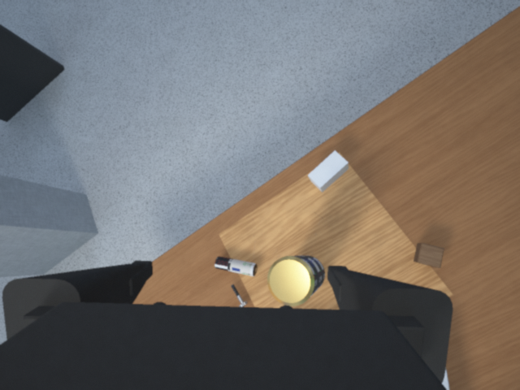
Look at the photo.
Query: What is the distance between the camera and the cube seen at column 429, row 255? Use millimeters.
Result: Around 336 mm.
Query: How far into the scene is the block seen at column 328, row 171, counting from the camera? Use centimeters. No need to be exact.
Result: The camera is 40 cm from the block seen at column 328, row 171.
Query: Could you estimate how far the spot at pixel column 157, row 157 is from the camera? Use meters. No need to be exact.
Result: About 1.52 m.
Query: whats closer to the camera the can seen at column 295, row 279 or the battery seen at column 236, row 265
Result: The can is the nearer one.
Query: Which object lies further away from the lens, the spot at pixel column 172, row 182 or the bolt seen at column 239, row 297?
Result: the spot at pixel column 172, row 182
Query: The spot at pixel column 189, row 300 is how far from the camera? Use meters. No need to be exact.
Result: 0.46 m from the camera.
